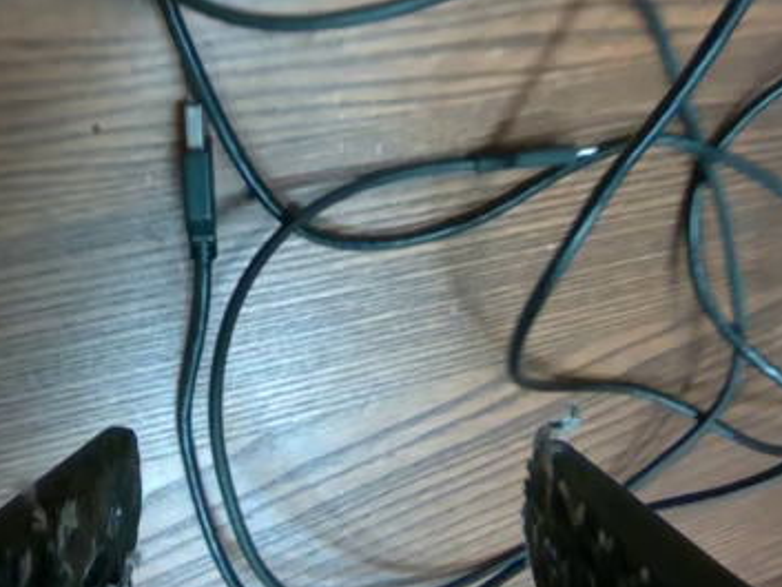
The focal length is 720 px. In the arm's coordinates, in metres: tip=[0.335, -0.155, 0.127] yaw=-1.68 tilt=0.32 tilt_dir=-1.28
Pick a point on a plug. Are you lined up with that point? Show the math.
Plug: at (198, 180)
Going straight down, the gripper lands at: (215, 190)
Offset right in the image ≈ -0.005 m
Offset up in the image ≈ 0.003 m
Image right, in the arm's axes = (cos(yaw), sin(yaw)) = (cos(-1.68), sin(-1.68)) = (-0.109, -0.994)
Image up, in the arm's axes = (-sin(yaw), cos(yaw)) = (0.994, -0.109)
Move = offset right × image right + offset up × image up = -0.005 × (-0.109, -0.994) + 0.003 × (0.994, -0.109) = (0.004, 0.005) m
New position = tip + move = (0.335, -0.155) + (0.004, 0.005) = (0.339, -0.150) m
Distance to move = √(0.004² + 0.005²) = 0.006 m
Lined up (within 0.02 m)? 0.006 < 0.02, so yes
